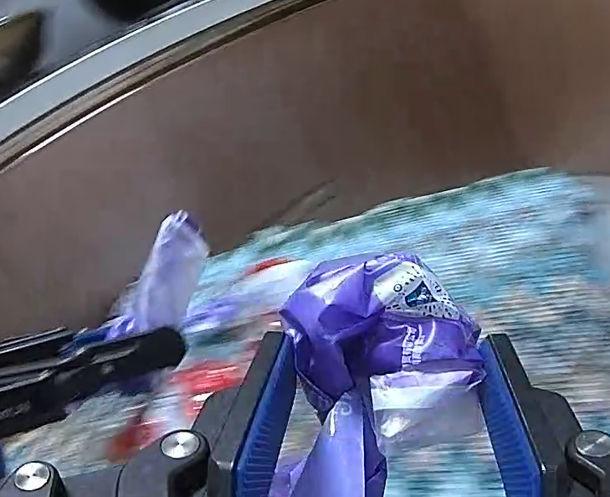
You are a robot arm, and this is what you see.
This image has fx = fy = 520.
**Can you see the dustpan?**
No

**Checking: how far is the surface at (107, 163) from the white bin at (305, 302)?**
I don't see the white bin anywhere in the frame.

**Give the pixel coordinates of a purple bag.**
(370, 329)

